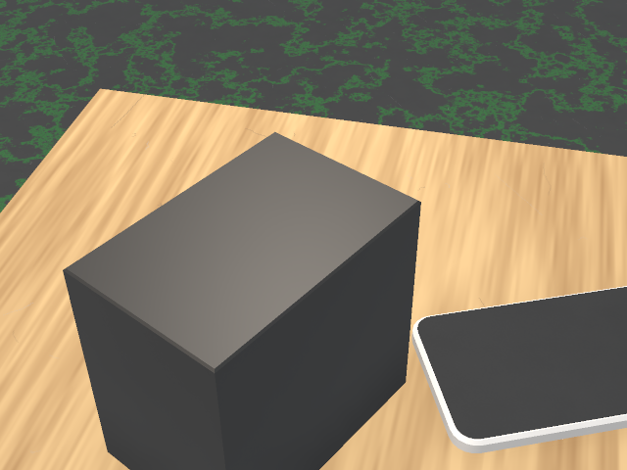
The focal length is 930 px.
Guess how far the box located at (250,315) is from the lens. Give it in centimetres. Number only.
28.7
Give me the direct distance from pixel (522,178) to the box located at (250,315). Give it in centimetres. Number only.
26.2
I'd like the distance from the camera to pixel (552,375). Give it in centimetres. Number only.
38.7
